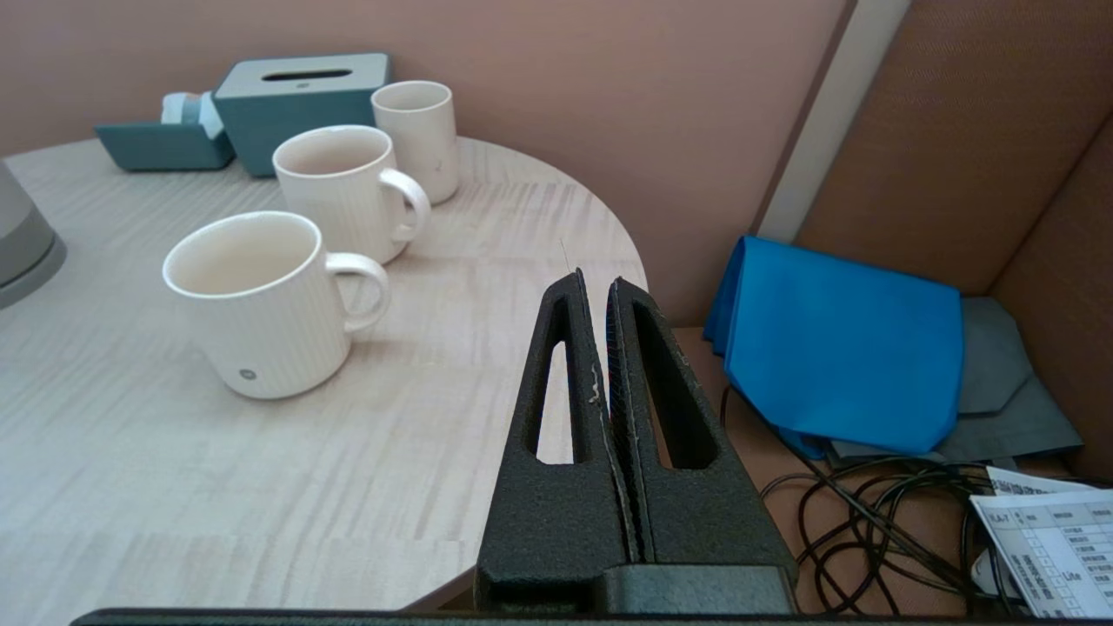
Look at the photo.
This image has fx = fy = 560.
On a slide of this picture viewed from its printed side, which way from the cup is the white mug, left or right?
Options: left | right
left
To start with the rightmost of the two items in the image, which should the arm pick up, the cup or the white mug?
Options: the cup | the white mug
the cup
